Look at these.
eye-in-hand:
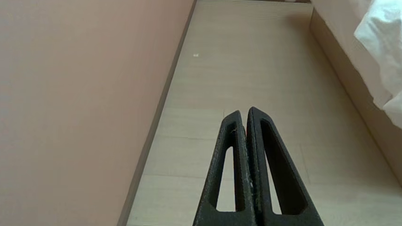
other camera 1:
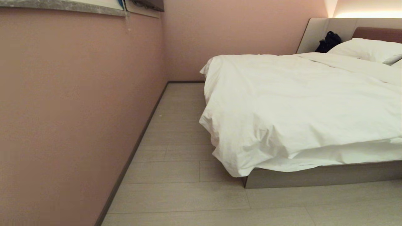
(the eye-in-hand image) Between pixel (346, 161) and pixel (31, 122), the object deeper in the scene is pixel (346, 161).
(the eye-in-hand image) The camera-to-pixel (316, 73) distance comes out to 1610 mm.
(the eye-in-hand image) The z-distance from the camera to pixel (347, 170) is 1033 mm.
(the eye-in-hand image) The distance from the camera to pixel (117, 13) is 761 mm.
